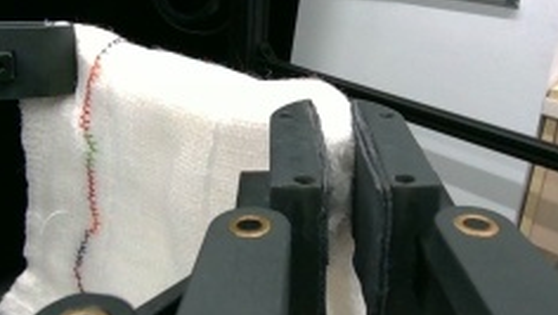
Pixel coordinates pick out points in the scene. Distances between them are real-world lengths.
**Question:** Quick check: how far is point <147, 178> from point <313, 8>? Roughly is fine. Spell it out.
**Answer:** One thousand four hundred forty-eight millimetres

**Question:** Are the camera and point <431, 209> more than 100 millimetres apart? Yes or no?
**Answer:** No

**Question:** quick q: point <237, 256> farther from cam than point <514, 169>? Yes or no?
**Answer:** No

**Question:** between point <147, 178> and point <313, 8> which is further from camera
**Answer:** Point <313, 8>

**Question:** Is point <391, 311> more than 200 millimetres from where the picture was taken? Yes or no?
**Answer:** No

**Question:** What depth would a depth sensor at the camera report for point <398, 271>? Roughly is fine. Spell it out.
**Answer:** Eighty-two millimetres

